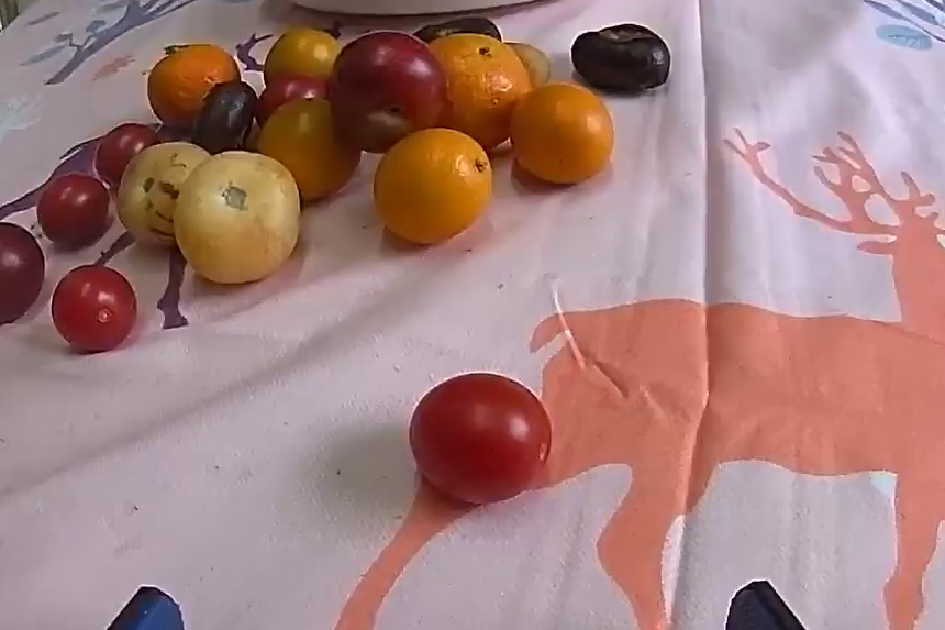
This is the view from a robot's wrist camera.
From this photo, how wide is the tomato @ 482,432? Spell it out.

thirty millimetres

